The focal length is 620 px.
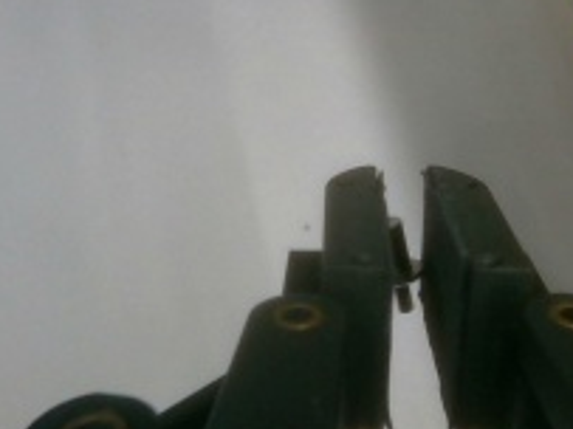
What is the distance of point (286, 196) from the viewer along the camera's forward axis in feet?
0.668

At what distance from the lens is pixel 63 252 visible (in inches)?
7.86

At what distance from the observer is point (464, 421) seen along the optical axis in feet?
0.265

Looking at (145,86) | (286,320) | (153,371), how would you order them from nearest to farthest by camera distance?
(286,320) → (153,371) → (145,86)

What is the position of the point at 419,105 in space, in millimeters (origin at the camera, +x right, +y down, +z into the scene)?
(47, -38, 211)

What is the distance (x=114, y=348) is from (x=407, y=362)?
89mm

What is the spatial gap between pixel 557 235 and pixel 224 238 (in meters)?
0.110

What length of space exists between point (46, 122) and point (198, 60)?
0.055 metres

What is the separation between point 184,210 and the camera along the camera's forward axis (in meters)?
0.203

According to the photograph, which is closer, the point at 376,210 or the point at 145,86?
the point at 376,210

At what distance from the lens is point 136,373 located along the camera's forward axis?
0.190m

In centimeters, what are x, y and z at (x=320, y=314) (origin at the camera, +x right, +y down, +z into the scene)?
(0.4, 1.1, 6.8)

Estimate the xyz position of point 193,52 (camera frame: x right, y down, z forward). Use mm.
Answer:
(-32, -57, 217)

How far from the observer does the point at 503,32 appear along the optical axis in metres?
0.218

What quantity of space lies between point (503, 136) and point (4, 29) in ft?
0.586

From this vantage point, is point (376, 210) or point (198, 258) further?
point (198, 258)

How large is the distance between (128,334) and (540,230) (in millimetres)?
136

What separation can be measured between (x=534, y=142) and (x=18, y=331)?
17.8cm

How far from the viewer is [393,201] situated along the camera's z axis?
0.203 meters

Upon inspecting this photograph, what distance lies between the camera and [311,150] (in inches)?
8.16

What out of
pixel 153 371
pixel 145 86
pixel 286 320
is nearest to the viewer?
pixel 286 320

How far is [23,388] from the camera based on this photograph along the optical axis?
190mm

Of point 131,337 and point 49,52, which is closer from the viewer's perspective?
point 131,337
